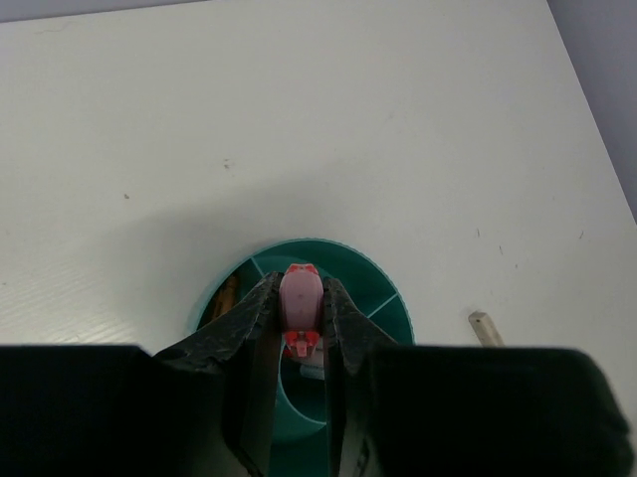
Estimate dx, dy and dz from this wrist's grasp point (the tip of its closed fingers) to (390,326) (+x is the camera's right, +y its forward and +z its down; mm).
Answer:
(57, 126, 43)

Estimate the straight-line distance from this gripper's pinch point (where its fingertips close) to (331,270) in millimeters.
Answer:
151

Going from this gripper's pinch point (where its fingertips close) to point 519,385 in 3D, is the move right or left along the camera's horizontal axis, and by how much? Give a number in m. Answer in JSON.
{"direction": "right", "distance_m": 0.023}

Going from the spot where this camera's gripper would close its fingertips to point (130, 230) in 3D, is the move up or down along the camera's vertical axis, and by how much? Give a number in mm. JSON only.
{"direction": "up", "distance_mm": 26}

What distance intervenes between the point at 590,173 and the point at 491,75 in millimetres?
202

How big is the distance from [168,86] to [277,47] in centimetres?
11.1

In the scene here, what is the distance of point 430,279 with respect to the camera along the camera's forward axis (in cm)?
39.6

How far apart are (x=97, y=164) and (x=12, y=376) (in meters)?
0.301

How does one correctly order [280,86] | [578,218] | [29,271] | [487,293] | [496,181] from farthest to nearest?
[578,218], [496,181], [487,293], [280,86], [29,271]

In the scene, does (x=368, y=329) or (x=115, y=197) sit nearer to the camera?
(x=368, y=329)

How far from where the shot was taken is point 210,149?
325 millimetres

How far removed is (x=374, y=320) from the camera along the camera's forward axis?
28.2 centimetres

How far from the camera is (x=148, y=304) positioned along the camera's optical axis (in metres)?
0.290

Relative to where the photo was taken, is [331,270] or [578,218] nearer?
[331,270]

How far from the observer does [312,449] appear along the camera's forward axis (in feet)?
0.894

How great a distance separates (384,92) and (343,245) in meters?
0.227

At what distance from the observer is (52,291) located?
10.50 inches

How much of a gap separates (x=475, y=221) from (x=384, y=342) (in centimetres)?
38.5

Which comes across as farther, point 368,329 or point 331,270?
point 331,270

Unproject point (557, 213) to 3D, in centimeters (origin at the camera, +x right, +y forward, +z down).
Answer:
(30.3, 49.1, -3.7)

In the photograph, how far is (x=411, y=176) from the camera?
15.97 inches

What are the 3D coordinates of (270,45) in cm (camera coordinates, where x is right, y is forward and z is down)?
(-4.5, 36.3, -18.4)

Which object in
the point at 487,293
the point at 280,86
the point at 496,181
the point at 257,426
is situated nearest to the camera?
the point at 257,426

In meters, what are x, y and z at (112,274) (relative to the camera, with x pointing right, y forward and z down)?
(-0.150, 0.283, 0.024)

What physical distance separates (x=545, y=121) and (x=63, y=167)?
1.787ft

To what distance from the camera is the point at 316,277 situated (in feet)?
0.421

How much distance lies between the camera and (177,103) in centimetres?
32.0
